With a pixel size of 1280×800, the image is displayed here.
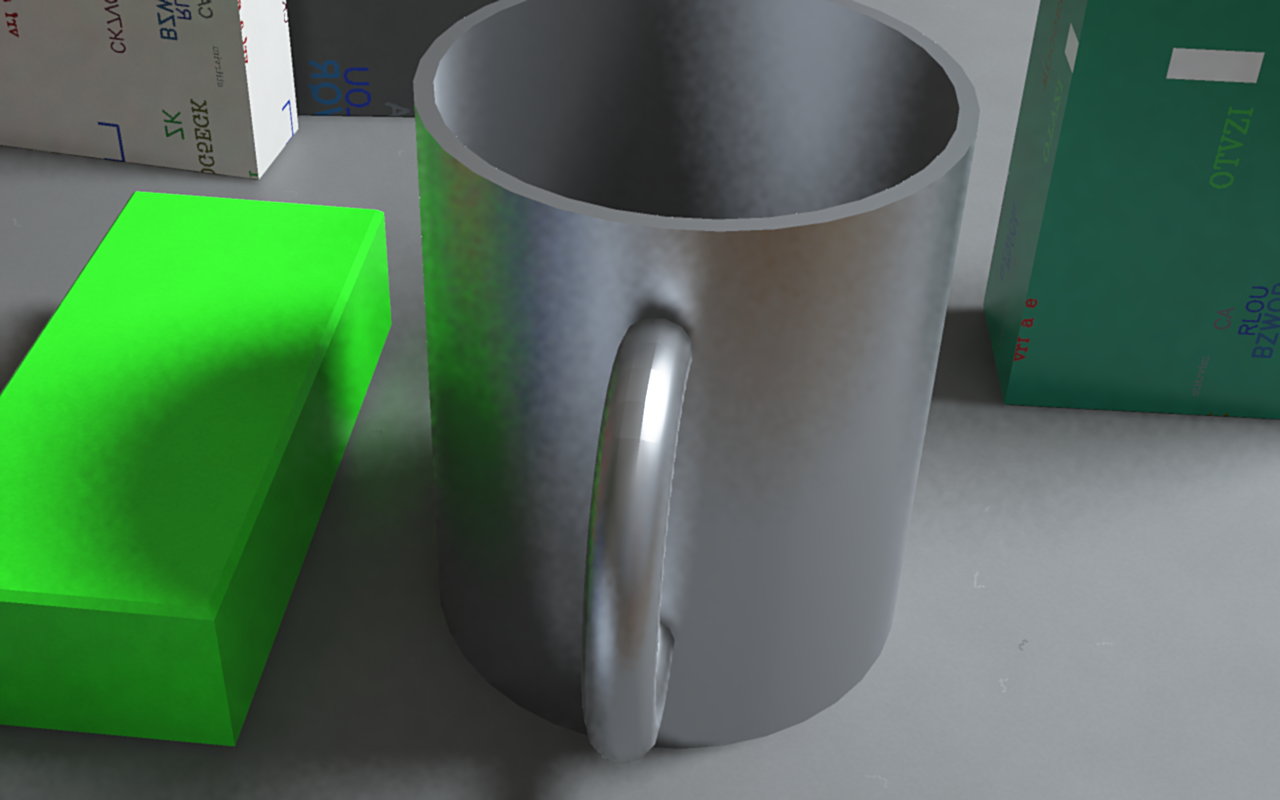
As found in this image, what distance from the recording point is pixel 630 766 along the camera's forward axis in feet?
0.901

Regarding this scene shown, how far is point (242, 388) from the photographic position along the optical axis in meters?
0.301

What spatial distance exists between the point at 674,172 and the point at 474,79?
0.160 feet

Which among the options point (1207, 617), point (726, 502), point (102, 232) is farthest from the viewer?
point (102, 232)

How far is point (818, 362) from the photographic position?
235mm

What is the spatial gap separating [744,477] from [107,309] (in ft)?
0.465

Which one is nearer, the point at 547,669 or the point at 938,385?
the point at 547,669

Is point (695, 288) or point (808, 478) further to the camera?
point (808, 478)

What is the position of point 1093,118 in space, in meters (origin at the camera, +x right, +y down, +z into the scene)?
(0.085, -0.053, 0.315)

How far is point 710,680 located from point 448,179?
91 mm

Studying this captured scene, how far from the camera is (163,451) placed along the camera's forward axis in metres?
0.286

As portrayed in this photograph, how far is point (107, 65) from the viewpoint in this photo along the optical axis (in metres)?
0.410

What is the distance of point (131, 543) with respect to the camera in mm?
268

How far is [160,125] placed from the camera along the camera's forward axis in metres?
0.417

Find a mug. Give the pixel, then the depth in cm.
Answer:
(674,302), 22.5 cm

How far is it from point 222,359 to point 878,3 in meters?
0.286

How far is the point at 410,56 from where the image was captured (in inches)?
17.31

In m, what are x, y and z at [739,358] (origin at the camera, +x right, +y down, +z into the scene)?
(0.014, -0.006, 0.231)
